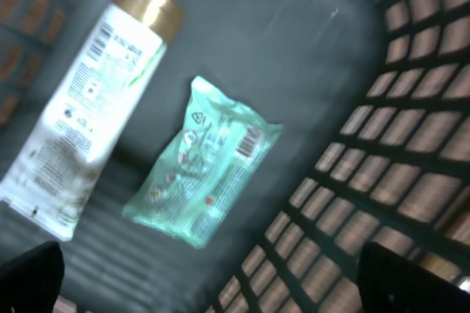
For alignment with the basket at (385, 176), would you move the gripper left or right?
right
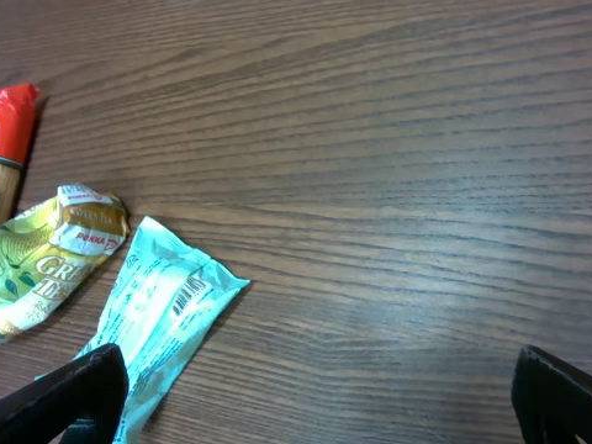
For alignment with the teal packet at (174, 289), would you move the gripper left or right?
left
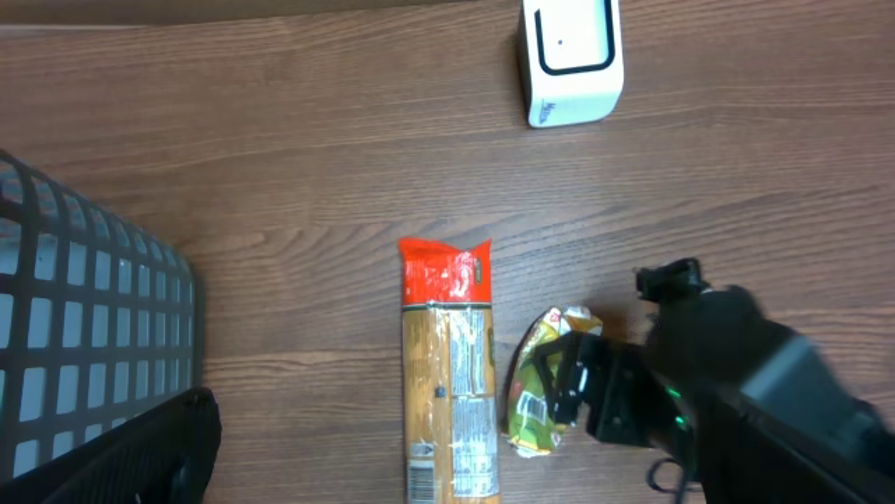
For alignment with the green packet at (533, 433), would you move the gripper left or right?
right
